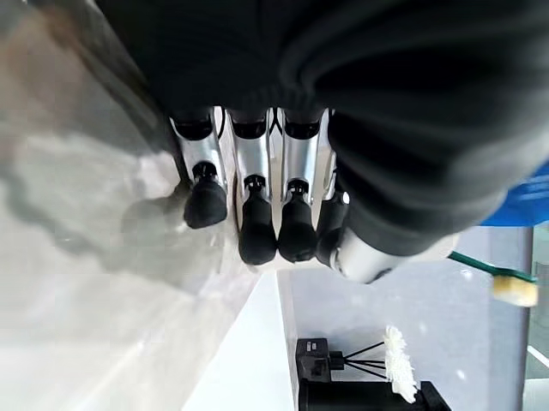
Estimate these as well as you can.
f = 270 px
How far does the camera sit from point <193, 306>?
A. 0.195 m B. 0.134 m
B. 0.134 m
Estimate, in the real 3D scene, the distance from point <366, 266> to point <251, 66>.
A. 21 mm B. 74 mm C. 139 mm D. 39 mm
B. 74 mm
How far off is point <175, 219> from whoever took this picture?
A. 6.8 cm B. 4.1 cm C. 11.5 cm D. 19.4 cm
C. 11.5 cm
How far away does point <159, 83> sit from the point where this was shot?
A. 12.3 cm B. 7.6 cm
B. 7.6 cm
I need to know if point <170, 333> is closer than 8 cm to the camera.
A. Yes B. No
B. No
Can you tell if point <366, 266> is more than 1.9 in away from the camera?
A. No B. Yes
B. Yes
